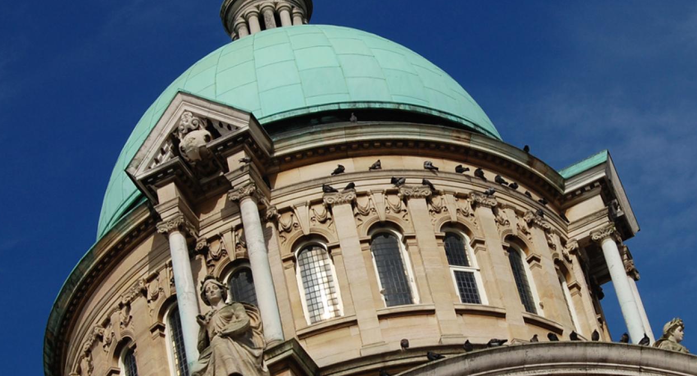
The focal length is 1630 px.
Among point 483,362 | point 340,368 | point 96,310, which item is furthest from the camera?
point 96,310

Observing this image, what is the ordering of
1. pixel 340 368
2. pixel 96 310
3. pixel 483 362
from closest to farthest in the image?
pixel 483 362, pixel 340 368, pixel 96 310

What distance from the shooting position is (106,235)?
42220 millimetres

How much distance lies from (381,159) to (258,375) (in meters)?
15.6

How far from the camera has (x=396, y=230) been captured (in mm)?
40285

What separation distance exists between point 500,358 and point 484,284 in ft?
46.1

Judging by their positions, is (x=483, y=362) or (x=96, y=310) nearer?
(x=483, y=362)

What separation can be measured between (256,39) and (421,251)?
1082 cm

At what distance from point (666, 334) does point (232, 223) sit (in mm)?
13149

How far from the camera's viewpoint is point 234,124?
39.6 m

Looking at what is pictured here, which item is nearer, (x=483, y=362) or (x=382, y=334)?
(x=483, y=362)

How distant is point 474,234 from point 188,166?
7.27 metres

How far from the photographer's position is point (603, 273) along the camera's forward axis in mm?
44451

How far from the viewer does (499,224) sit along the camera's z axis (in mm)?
41355

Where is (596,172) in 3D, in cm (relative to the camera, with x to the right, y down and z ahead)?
(668, -42, 4381)

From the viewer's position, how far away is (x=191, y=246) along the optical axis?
39.9 meters

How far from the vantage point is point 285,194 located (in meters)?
40.3

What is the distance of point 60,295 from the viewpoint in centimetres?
4356

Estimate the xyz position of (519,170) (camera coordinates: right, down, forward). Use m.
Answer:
(4.51, -0.45, 42.88)

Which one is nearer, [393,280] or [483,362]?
[483,362]

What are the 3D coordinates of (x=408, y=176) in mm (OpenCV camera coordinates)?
(1510, -289, 40980)

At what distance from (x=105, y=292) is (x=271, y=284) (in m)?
6.91

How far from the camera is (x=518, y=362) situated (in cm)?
2601
